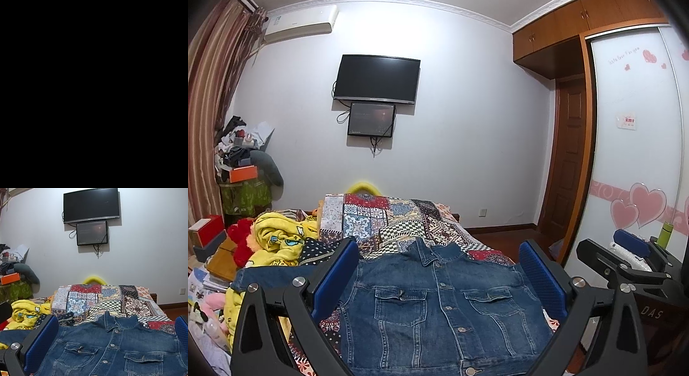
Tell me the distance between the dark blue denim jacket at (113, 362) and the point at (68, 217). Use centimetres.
167
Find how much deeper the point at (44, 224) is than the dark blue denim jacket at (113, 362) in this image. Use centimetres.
138
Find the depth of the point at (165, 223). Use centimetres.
147
